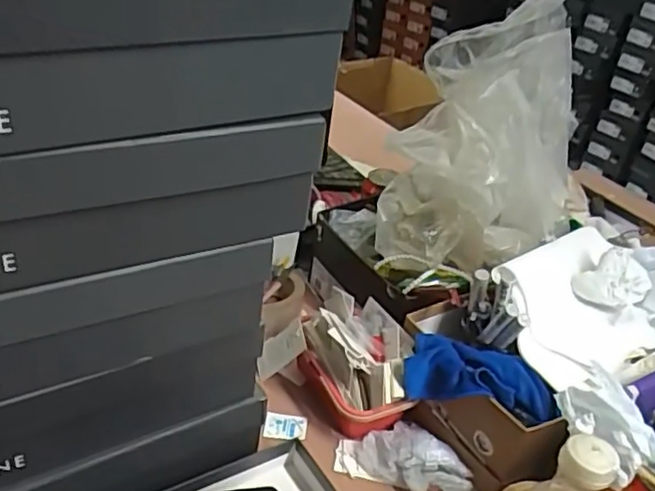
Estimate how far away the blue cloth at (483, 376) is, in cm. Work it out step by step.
Edge pixels: (403, 364), (555, 400)
Physical size ≈ 15.9 cm
Size in pixels = √((555 - 403)² + (400 - 364)²) = 156 px
Focal length ≈ 650 px
Depth = focal length · physical size / size in pixels = 650 · 15.9 / 156 = 66.2 cm
